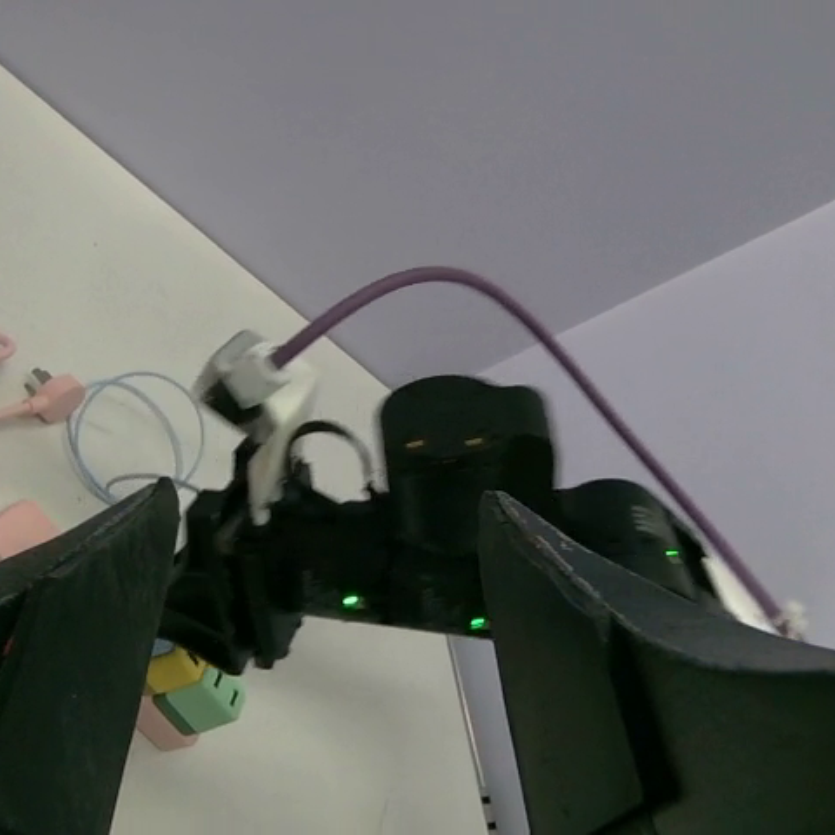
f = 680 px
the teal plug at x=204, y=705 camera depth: 44 cm
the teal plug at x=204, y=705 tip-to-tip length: 5 cm
